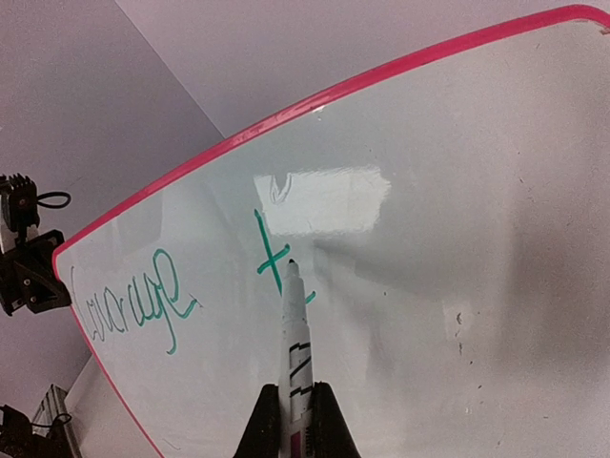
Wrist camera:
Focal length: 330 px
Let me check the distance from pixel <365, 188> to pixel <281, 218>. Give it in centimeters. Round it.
about 4 centimeters
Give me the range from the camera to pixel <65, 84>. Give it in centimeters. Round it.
about 53 centimeters
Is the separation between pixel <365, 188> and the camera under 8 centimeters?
no
